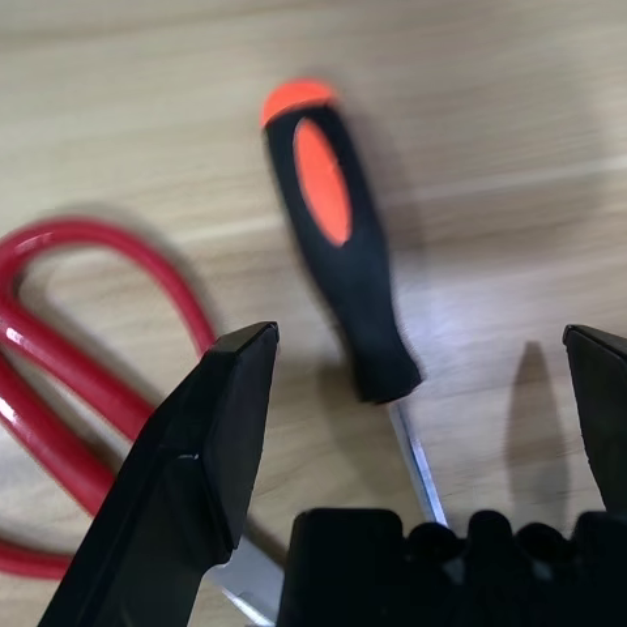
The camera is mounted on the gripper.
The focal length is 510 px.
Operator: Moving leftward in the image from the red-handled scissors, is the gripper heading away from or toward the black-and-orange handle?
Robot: away from
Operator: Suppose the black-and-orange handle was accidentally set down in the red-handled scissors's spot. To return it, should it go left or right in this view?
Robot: right
